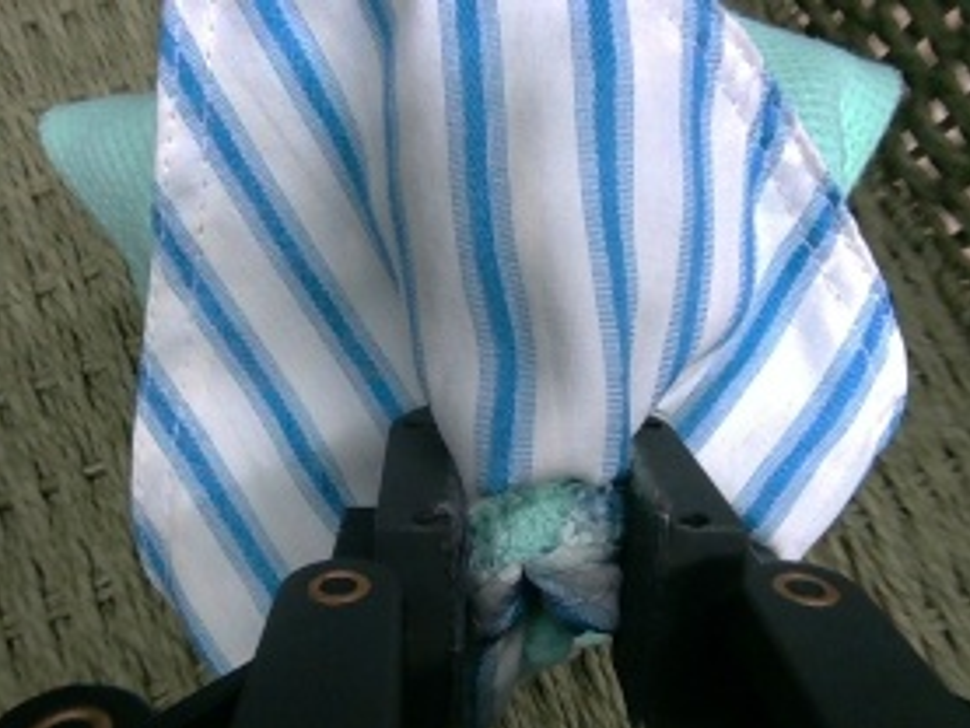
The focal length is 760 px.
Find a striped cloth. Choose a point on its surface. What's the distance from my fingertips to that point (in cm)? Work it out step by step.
Where the fingertips would meet: pixel (523, 470), depth ≈ 11.4 cm
Striped cloth: pixel (502, 218), depth ≈ 8.3 cm
Forward = object depth - fingertip depth = 8.3 - 11.4 = -3.1 cm
Right of the fingertips ≈ -0.5 cm
Down from the fingertips ≈ -2.9 cm
Total distance = sqrt(forward^2 + right^2 + down^2) = sqrt((-3.1)^2 + (-0.5)^2 + (-2.9)^2) = 4.3 cm
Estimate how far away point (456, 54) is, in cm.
7.9
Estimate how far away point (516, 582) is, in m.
0.088
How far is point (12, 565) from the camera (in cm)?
16.8
